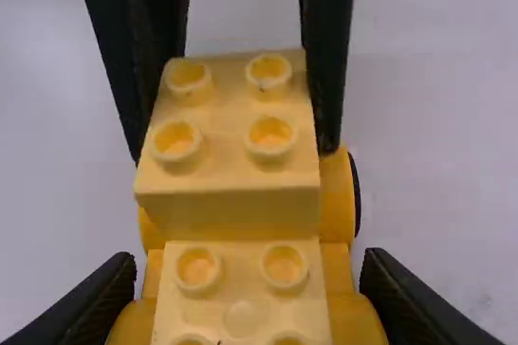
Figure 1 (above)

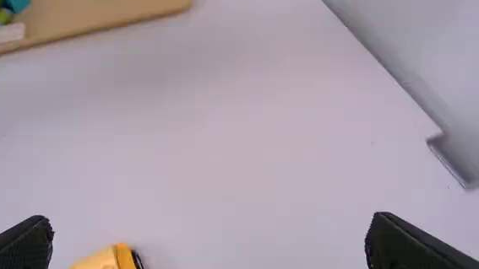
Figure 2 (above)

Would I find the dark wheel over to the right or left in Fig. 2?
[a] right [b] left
b

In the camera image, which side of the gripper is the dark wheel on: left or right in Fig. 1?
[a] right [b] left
a

